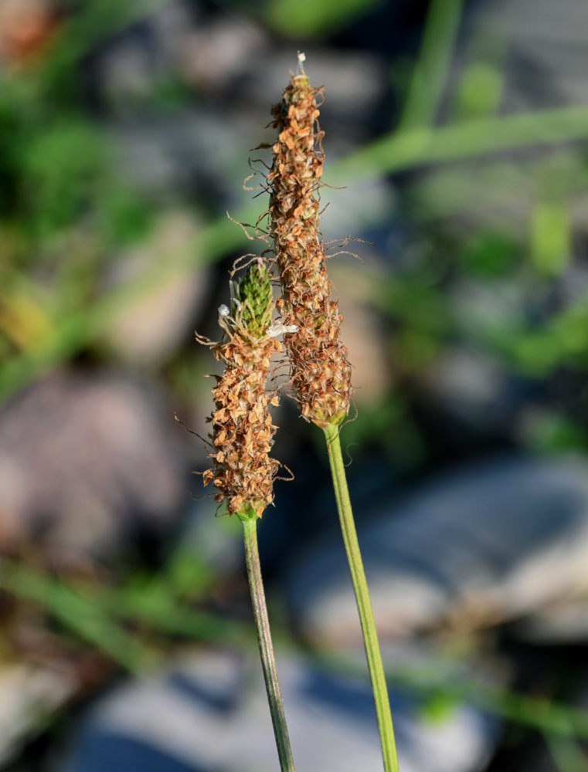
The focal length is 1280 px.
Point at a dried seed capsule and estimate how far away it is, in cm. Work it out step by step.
Location: (304, 260)
Edge pixels: (292, 78), (323, 424)
Apparent size = √((323 − 292)² + (424 − 78)²) = 347 px
True size ≈ 3.6 cm
Distance = focal length × true size ÷ apparent size = 1280 × 3.6 ÷ 347 = 13.3 cm
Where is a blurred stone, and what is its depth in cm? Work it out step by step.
Location: (161, 298)
Edge pixels: (137, 364), (182, 213)
Apparent size = √((182 − 137)² + (364 − 213)²) = 158 px
True size ≈ 4.2 cm
Distance = focal length × true size ÷ apparent size = 1280 × 4.2 ÷ 158 = 34.0 cm
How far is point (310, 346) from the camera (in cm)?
13.5
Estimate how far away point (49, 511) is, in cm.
30.5
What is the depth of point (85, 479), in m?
0.313
